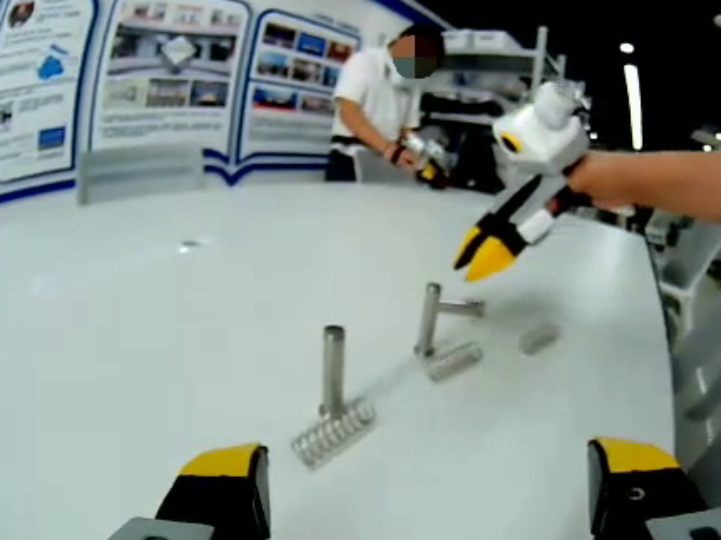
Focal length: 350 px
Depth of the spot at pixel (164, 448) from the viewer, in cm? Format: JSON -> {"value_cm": 15.5}
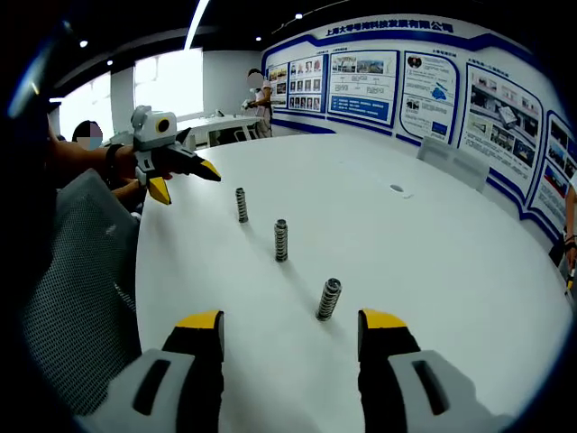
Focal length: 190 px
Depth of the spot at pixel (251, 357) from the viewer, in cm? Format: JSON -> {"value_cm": 13.9}
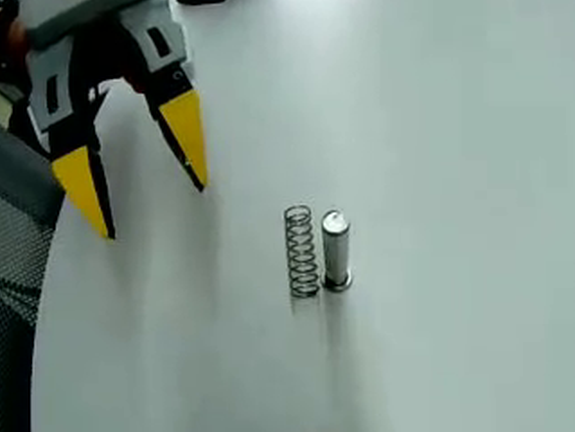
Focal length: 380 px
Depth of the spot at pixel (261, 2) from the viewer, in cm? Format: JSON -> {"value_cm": 41.4}
